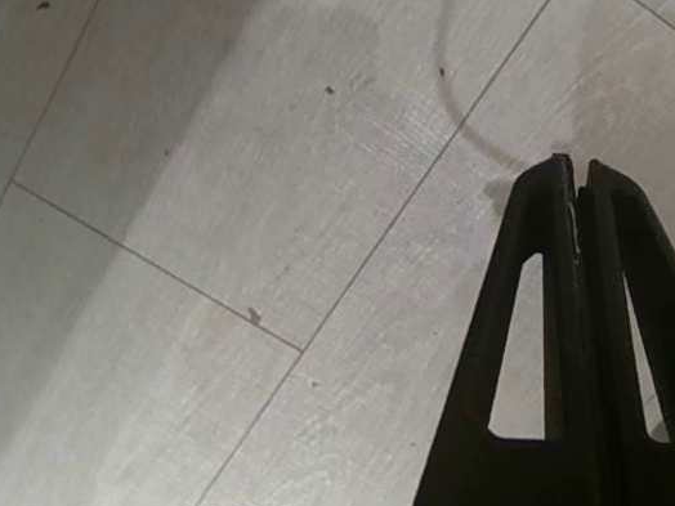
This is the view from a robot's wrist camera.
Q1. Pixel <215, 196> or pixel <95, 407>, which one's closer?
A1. Pixel <215, 196>.

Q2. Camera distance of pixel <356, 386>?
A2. 54.3 cm.

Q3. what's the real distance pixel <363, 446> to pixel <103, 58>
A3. 28.4 cm.

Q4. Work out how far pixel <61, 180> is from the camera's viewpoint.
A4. 52.2 cm.

